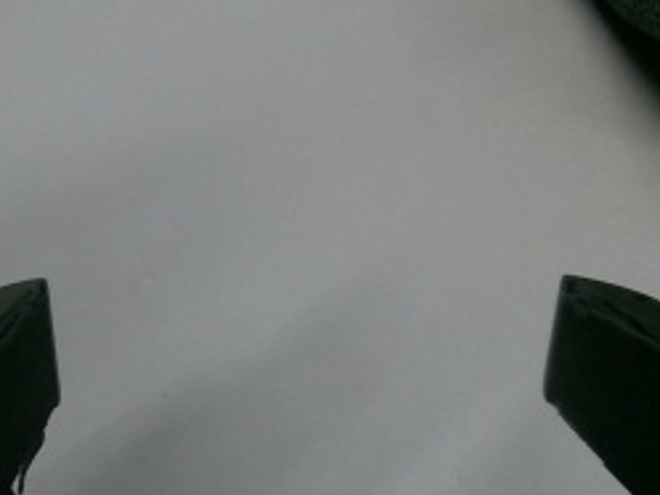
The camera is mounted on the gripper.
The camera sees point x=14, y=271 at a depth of 136 millimetres.
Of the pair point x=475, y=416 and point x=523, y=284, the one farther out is point x=523, y=284.
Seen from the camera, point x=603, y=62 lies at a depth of 257 millimetres.
